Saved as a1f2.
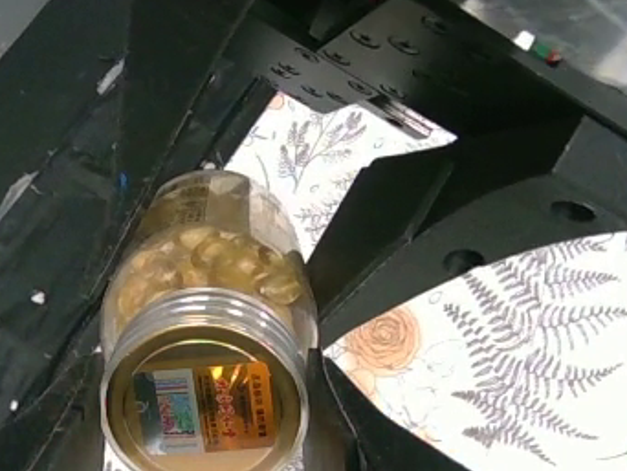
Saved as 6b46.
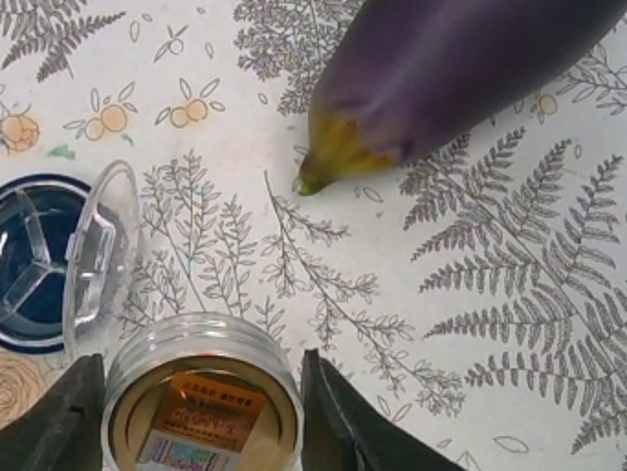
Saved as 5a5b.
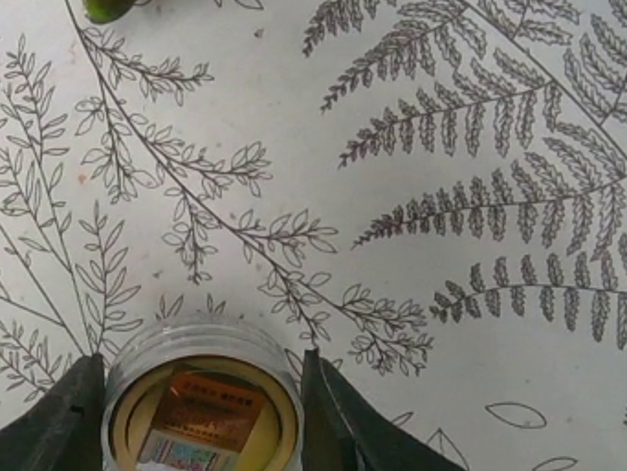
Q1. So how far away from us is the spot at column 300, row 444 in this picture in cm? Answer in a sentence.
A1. In this image, the depth of the spot at column 300, row 444 is roughly 14.1 centimetres.

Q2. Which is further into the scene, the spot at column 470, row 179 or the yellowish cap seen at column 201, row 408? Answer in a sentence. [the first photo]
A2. Between the spot at column 470, row 179 and the yellowish cap seen at column 201, row 408, the more distant from the lens is the spot at column 470, row 179.

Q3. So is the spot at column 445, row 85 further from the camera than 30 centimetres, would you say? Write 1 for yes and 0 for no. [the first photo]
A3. 0

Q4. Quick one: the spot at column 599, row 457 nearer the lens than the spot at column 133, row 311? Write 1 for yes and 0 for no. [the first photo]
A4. 0

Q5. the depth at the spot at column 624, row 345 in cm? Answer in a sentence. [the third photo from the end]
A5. The spot at column 624, row 345 lies at roughly 39.7 centimetres from the camera.

